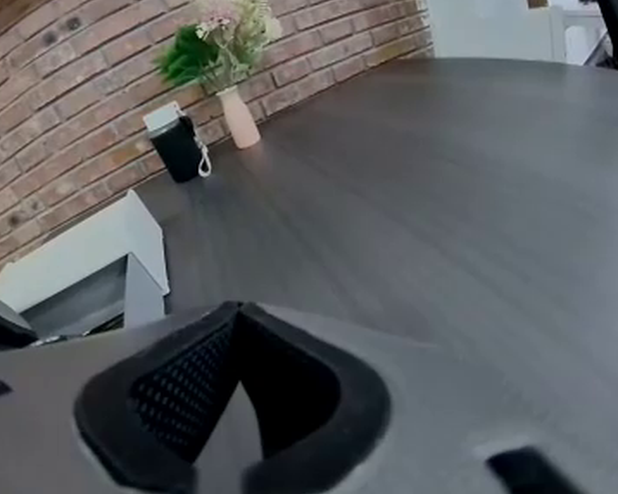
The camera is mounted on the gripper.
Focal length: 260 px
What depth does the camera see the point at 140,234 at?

Around 25.1 centimeters

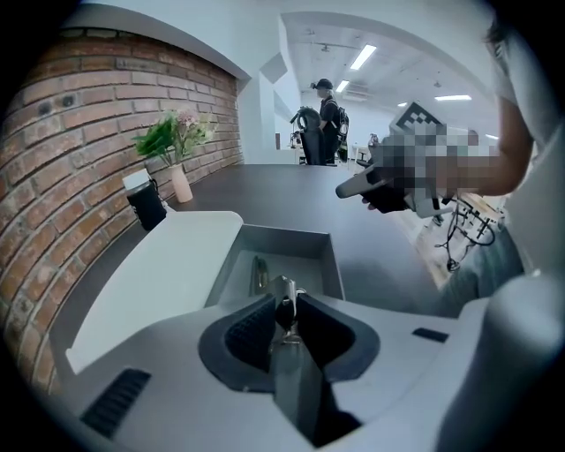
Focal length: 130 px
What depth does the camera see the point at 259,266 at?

Around 18.9 centimeters

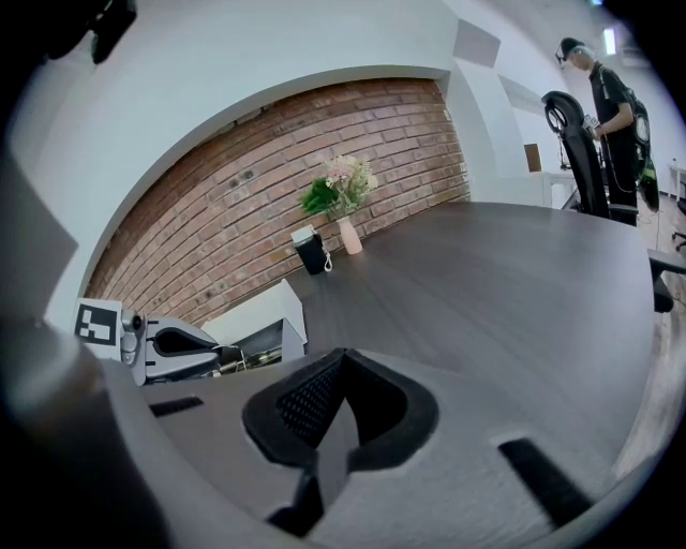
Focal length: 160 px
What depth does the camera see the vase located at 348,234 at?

Around 54.1 centimeters

